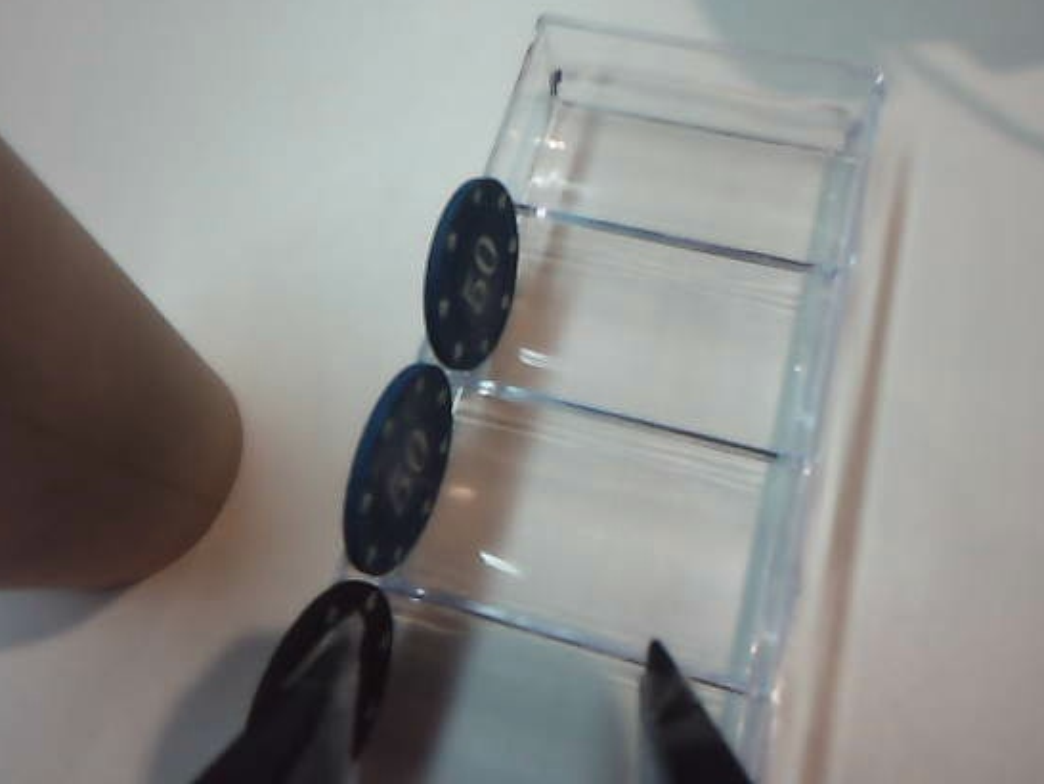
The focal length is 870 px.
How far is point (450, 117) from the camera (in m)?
0.212
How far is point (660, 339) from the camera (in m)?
0.185
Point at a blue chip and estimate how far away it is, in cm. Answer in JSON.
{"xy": [475, 249], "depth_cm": 16.6}
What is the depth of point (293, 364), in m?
0.189
